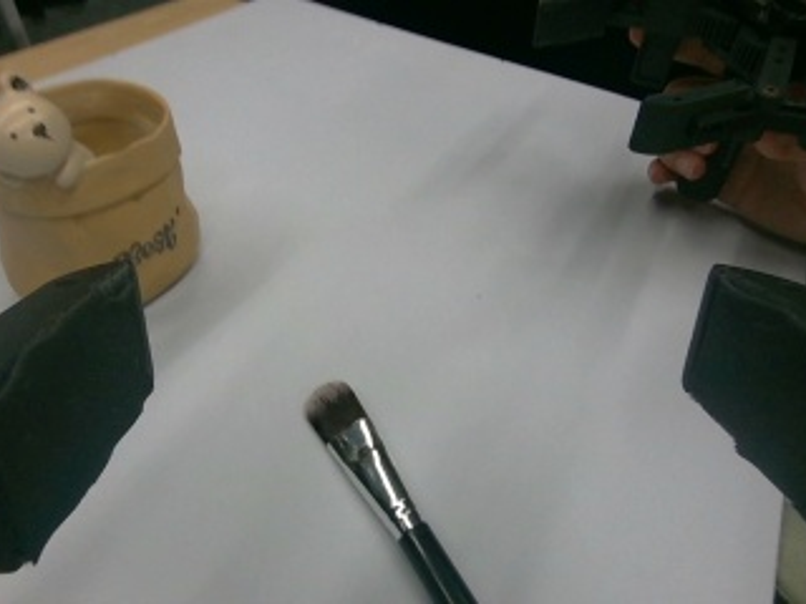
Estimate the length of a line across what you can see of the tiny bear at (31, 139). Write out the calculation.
Real span: about 3.3 cm
Opposite edges: (4, 183), (54, 104)
Apparent span = sqrt((54 - 4)^2 + (183 - 104)^2) = 93 px
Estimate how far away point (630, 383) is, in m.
0.246
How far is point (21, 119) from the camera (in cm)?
17.4
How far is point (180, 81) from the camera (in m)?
0.412
